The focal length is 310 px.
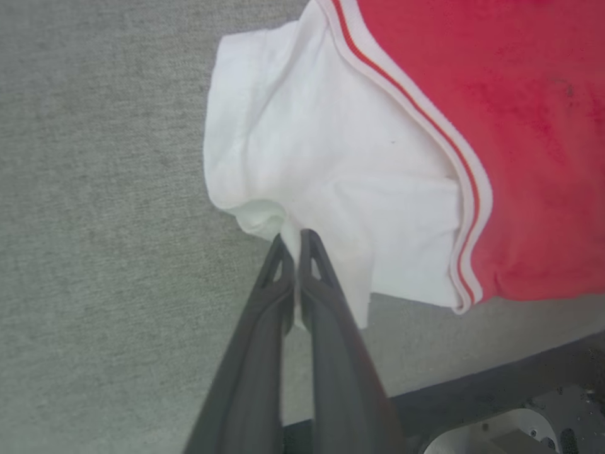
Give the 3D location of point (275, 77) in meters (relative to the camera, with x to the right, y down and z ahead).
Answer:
(-0.012, -0.063, 0.128)

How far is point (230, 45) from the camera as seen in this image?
0.13 meters

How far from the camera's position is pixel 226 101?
0.13m

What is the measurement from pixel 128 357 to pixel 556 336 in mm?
211

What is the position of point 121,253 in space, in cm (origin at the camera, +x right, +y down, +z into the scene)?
(-7.3, 1.1, 12.5)

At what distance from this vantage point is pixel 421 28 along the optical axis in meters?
0.13

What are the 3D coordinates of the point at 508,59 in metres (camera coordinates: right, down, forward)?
(0.098, -0.079, 0.138)

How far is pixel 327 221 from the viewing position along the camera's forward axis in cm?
13.3

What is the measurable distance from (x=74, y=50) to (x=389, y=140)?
0.14 metres

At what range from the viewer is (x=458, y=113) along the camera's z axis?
13.3cm

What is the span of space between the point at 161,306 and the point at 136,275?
0.053 ft

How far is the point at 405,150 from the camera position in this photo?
0.448 ft

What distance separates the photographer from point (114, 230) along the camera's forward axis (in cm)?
12.5

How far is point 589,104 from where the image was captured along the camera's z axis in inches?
5.38

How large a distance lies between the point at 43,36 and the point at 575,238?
0.820 feet

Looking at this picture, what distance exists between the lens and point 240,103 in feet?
0.42

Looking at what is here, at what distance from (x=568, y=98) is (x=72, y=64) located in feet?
0.72

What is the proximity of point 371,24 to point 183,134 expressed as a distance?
0.09m
